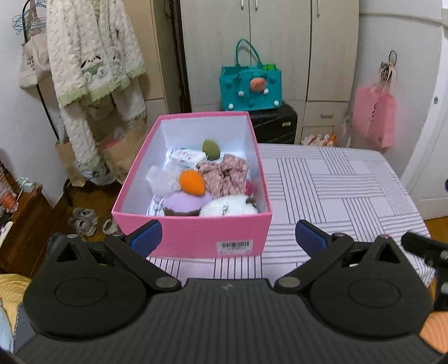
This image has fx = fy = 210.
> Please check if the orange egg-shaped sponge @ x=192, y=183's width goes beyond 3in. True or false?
false
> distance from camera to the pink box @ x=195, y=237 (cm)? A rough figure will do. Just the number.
26
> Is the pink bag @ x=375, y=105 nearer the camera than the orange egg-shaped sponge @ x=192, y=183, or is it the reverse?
orange egg-shaped sponge
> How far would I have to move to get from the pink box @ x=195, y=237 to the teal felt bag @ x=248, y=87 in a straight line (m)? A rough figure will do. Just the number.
0.83
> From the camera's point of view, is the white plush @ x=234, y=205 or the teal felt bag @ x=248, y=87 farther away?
teal felt bag
